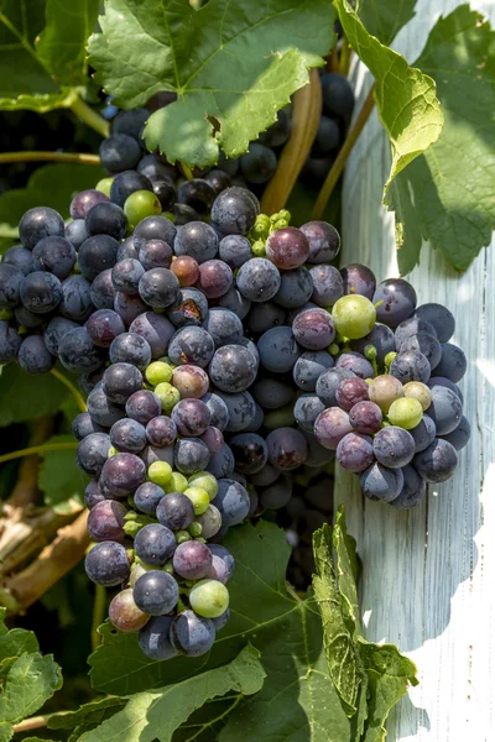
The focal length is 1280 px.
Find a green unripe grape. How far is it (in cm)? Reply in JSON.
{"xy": [354, 315], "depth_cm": 40.3}
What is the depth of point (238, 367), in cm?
39.2
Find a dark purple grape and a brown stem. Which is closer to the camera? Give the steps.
Dark purple grape: pixel (233, 369), depth ≈ 39.2 cm
Brown stem: pixel (295, 145), depth ≈ 47.3 cm
Comparison: 39.2 < 47.3
Answer: dark purple grape
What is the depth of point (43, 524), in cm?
51.2
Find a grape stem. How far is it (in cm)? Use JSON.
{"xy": [344, 155], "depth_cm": 48.2}
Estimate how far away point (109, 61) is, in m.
0.444
